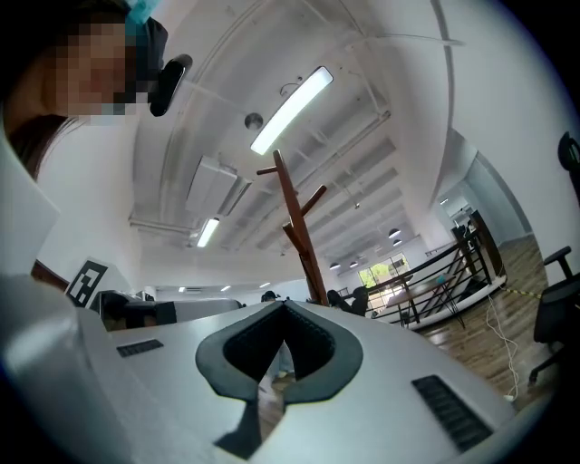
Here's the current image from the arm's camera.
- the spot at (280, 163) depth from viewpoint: 0.4 meters
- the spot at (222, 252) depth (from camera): 3.8 meters
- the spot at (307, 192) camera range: 3.1 meters
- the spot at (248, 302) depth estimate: 4.5 meters
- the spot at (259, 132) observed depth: 1.3 meters
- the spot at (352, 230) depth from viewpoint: 5.0 meters
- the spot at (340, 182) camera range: 3.1 meters
